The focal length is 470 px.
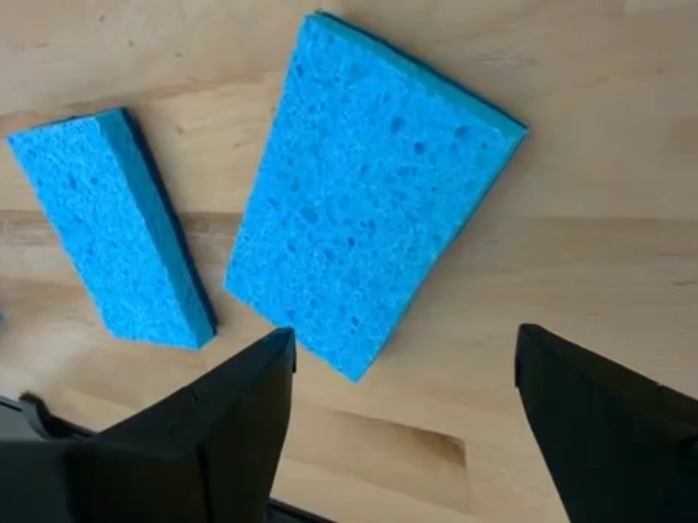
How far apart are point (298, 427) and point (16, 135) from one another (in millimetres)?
176

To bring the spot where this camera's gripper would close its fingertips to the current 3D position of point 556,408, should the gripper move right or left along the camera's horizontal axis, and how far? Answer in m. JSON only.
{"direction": "right", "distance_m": 0.026}

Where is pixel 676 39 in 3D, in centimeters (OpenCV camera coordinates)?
(6.8, -4.6, 9.6)

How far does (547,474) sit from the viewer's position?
17.3cm

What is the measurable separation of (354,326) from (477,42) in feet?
0.296

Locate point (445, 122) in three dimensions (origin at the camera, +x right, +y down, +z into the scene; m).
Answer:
(0.023, -0.033, 0.110)

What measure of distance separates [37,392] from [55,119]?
27.6cm

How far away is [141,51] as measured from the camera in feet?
0.530

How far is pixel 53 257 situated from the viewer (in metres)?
0.261

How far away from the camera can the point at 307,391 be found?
0.213 metres

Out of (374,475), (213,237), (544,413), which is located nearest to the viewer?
(544,413)

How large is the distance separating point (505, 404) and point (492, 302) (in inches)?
1.71

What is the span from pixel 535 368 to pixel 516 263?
0.050m

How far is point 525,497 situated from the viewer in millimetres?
184

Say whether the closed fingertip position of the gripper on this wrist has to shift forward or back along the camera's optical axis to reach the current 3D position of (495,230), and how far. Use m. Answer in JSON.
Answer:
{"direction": "forward", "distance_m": 0.026}

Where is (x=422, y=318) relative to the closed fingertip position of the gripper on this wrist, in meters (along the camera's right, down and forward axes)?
(0.014, 0.001, 0.055)

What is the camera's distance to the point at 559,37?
10.5 centimetres

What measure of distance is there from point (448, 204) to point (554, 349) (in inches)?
1.80

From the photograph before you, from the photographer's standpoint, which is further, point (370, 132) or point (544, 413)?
point (370, 132)

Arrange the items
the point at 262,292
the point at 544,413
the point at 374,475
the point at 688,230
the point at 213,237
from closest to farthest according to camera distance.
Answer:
the point at 544,413
the point at 688,230
the point at 262,292
the point at 213,237
the point at 374,475

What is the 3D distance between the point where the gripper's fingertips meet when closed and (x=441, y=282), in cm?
4.9

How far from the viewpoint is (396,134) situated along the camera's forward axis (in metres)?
0.118

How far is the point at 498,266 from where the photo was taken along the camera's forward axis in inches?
5.53

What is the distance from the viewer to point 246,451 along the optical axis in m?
0.073

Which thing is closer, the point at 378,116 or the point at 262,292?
the point at 378,116

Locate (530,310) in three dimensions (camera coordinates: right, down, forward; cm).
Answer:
(5.6, 1.5, 14.3)

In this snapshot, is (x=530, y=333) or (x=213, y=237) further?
(x=213, y=237)
